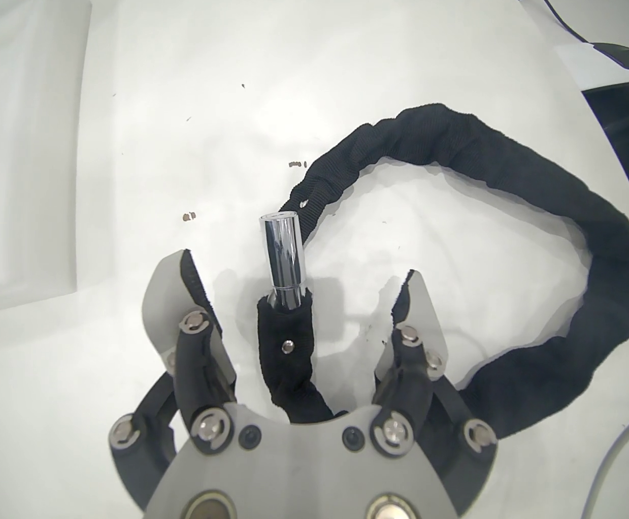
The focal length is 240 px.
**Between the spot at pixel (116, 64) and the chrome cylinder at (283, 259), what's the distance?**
24 cm

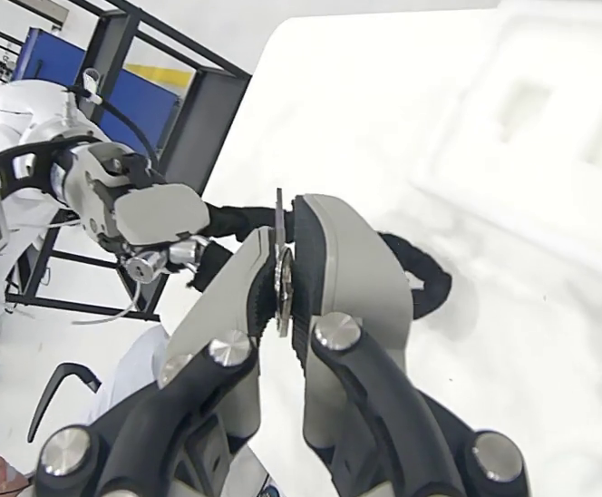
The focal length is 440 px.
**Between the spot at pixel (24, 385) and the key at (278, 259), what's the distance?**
409 cm

